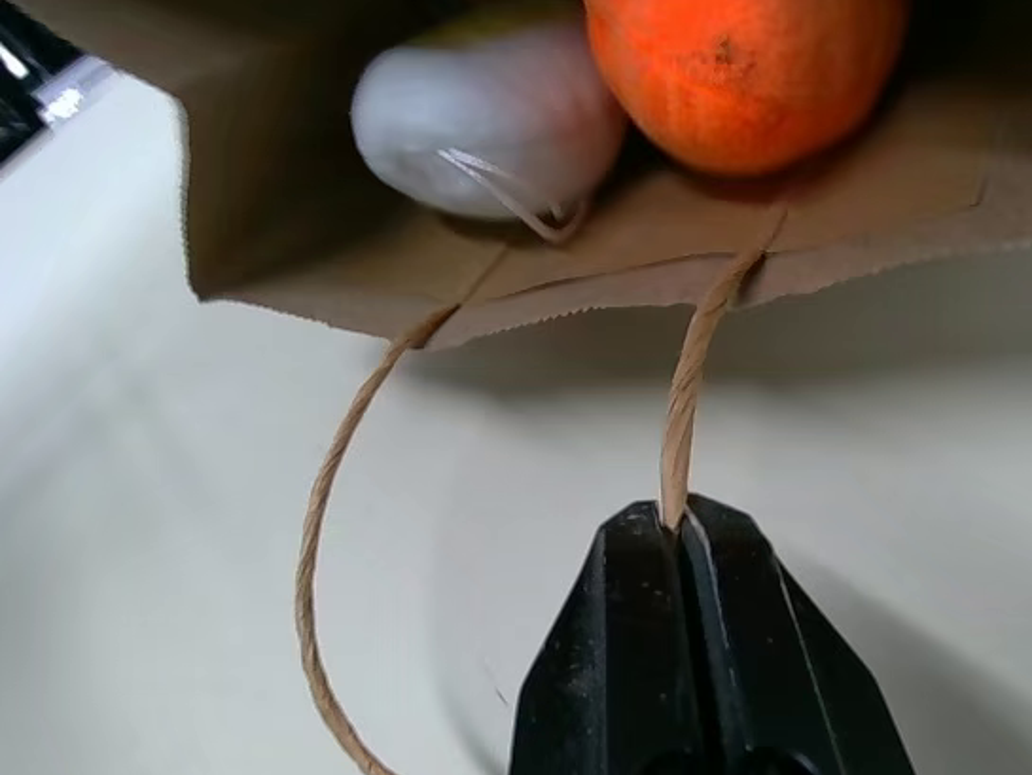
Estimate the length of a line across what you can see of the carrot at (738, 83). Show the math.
Real size ≈ 5.4 cm
Edge pixels: (608, 83), (885, 83)
Size in the image = 885 - 608 = 277 px
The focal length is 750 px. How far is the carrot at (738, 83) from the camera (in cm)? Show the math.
Depth = focal length × real size / size in the image = 750 × 5.4 / 277 = 14.6 cm
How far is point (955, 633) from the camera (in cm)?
12.6
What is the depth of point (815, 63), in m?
0.133
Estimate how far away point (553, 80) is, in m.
0.163
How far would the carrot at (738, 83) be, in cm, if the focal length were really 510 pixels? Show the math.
Depth = focal length × real size / size in the image = 510 × 5.4 / 277 = 9.9 cm
